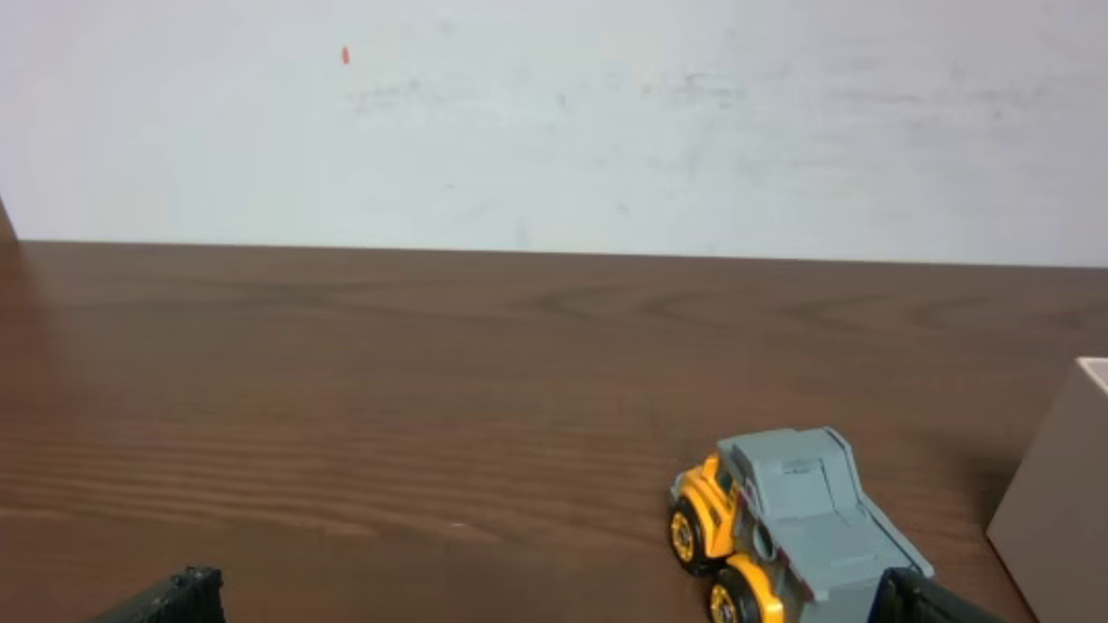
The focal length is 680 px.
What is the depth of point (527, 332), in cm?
49.8
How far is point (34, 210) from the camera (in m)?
0.648
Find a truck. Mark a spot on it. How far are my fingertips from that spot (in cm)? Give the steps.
Where the fingertips would meet: pixel (531, 605), depth ≈ 9.5 cm
Truck: pixel (777, 528), depth ≈ 24.7 cm
Forward = object depth - fingertip depth = 24.7 - 9.5 = 15.2 cm
Right of the fingertips ≈ 8.9 cm
Down from the fingertips ≈ 2.6 cm
Total distance = √(forward² + right² + down²) = √(15.2² + 8.9² + 2.6²) = 17.8 cm
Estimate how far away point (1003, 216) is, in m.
0.562
